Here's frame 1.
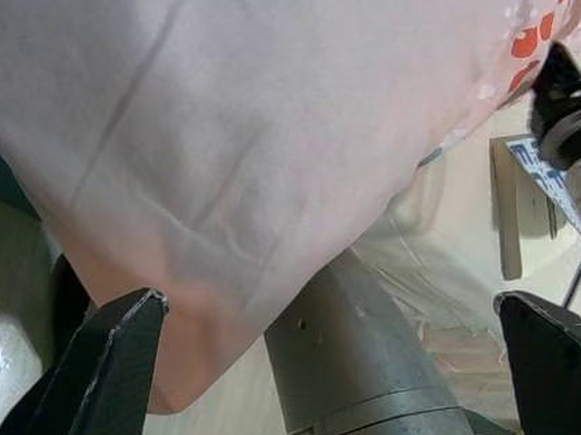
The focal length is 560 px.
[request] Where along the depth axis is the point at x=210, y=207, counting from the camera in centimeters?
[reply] about 18 centimetres
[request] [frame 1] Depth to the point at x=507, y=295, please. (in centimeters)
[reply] about 11 centimetres
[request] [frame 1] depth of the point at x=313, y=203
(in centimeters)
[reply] about 19 centimetres
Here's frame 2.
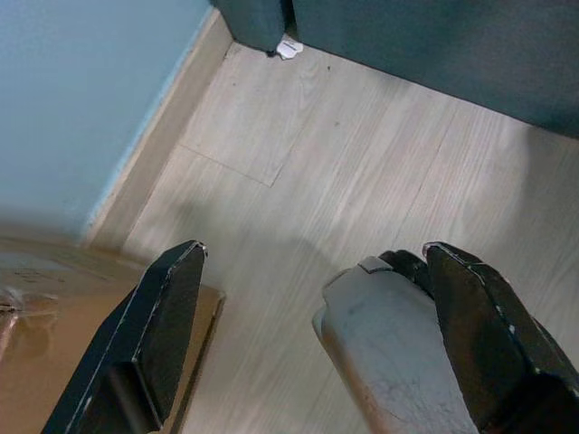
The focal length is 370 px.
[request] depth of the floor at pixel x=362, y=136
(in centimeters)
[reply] about 56 centimetres
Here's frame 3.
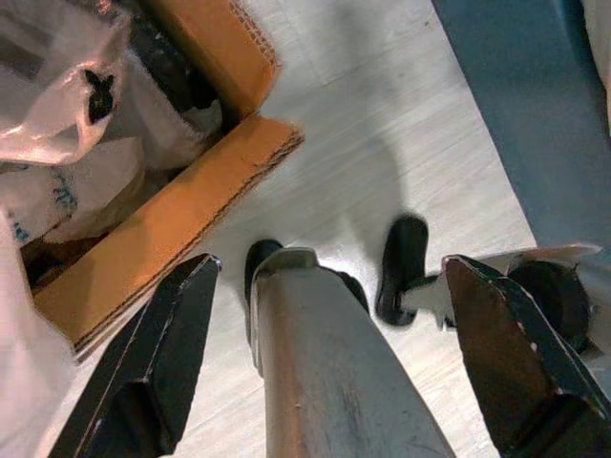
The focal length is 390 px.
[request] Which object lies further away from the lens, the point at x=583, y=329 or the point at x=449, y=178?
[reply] the point at x=449, y=178
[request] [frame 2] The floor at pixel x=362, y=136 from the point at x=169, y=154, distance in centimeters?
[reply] about 30 centimetres
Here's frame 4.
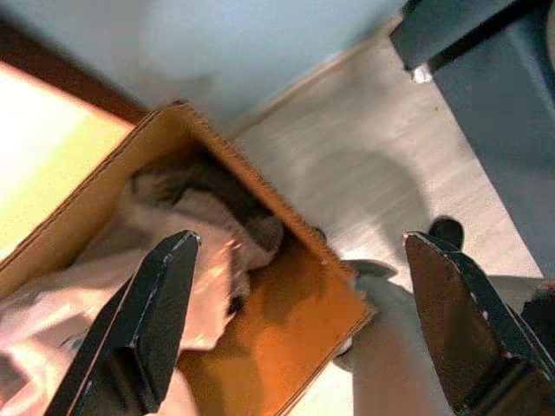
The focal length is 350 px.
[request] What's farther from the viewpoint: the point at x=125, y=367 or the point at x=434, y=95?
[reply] the point at x=434, y=95
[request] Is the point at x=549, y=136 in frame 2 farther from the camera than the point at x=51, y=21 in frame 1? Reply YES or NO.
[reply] YES
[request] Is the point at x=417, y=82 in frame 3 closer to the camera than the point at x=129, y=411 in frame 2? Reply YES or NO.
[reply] NO
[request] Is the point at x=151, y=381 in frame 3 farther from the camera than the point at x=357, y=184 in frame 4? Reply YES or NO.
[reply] NO
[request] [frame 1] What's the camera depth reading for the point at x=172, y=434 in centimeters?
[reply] about 72 centimetres
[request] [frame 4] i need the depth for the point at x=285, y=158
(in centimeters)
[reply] about 66 centimetres
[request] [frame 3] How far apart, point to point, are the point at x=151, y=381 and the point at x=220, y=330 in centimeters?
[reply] about 58 centimetres
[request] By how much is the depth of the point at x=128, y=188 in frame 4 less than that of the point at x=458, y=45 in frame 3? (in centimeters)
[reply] 32 centimetres
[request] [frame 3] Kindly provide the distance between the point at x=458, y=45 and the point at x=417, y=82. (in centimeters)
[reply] about 10 centimetres
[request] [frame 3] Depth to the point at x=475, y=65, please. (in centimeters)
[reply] about 64 centimetres
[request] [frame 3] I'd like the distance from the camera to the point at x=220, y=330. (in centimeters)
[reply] about 62 centimetres
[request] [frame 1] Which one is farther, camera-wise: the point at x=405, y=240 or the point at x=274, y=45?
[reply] the point at x=405, y=240
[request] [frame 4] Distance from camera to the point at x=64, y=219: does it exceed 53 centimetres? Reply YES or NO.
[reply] NO
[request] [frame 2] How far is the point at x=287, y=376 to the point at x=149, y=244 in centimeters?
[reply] about 28 centimetres
